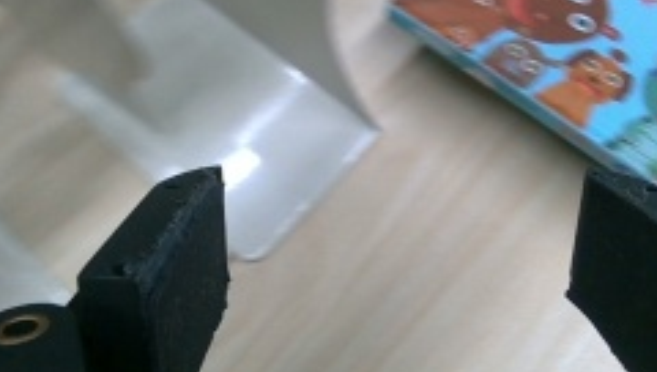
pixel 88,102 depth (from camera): 28.4 cm
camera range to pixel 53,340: 6.4 cm
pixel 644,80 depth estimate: 23.7 cm
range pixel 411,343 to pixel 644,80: 14.3 cm
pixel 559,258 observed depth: 24.6 cm
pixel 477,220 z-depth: 25.4 cm
